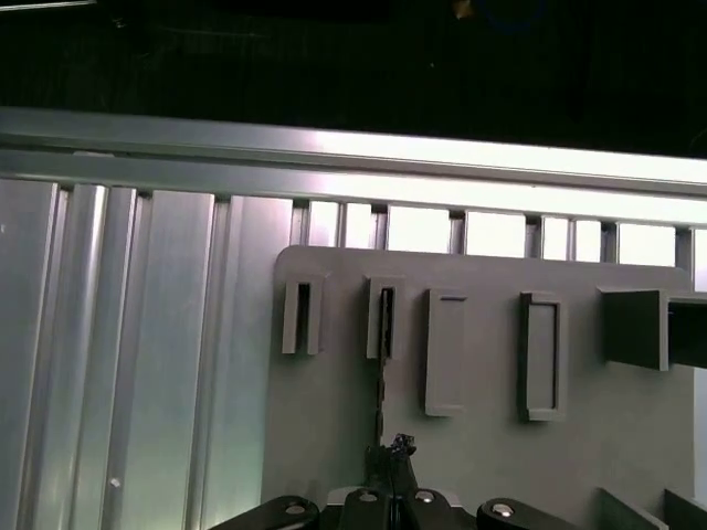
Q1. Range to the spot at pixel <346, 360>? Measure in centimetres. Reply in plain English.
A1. The distance from the camera to the spot at pixel <346, 360> is 21.1 centimetres.

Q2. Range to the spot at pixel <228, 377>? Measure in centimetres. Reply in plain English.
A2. The distance from the camera to the spot at pixel <228, 377> is 21.4 centimetres.

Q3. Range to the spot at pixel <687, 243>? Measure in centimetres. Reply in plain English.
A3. The distance from the camera to the spot at pixel <687, 243> is 22.6 centimetres.

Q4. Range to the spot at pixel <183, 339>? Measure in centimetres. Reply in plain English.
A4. The distance from the camera to the spot at pixel <183, 339> is 21.5 centimetres.

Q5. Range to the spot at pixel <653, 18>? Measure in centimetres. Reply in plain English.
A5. The distance from the camera to the spot at pixel <653, 18> is 107.4 centimetres.

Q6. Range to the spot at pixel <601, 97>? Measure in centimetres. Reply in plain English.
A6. The distance from the camera to the spot at pixel <601, 97> is 105.4 centimetres.

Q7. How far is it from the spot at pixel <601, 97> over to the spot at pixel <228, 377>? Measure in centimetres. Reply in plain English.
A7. The 3D distance between the spot at pixel <601, 97> and the spot at pixel <228, 377> comes to 117.3 centimetres.

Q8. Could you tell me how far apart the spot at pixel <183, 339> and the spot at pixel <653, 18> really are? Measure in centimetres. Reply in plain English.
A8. Going straight from the spot at pixel <183, 339> to the spot at pixel <653, 18> covers 136.5 centimetres.

